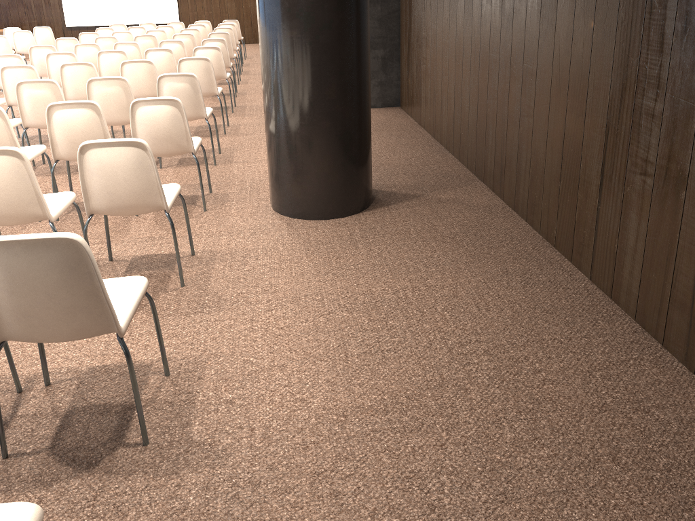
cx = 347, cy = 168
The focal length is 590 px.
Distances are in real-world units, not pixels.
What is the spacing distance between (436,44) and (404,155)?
123 centimetres

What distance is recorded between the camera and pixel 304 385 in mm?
2526

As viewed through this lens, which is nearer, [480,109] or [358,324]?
[358,324]

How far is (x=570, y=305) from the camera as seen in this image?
10.1ft

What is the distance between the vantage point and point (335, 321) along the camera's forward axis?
118 inches

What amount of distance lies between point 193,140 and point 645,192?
10.7 ft

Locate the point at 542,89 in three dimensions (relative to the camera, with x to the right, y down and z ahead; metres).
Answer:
(1.23, -0.50, 3.76)

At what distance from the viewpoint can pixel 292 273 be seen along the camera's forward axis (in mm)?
3511

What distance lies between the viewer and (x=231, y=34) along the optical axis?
11.1 metres

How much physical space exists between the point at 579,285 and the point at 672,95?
3.98ft

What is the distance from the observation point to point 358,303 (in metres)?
3.16

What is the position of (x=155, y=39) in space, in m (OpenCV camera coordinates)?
(-3.16, -2.13, 9.82)

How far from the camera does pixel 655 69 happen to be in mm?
2648

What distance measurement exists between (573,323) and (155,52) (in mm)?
6247

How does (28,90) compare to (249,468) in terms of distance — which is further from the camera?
(28,90)

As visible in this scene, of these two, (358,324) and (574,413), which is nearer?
(574,413)

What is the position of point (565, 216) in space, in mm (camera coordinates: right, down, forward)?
(1308, 289, 3575)

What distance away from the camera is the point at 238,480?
2.05 m

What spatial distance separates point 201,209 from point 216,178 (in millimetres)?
776

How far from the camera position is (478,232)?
4.00m

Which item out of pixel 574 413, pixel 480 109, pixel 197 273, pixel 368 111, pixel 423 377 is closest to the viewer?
pixel 574 413

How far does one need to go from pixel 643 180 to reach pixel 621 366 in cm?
85

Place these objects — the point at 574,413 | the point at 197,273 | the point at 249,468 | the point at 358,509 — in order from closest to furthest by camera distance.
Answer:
the point at 358,509
the point at 249,468
the point at 574,413
the point at 197,273
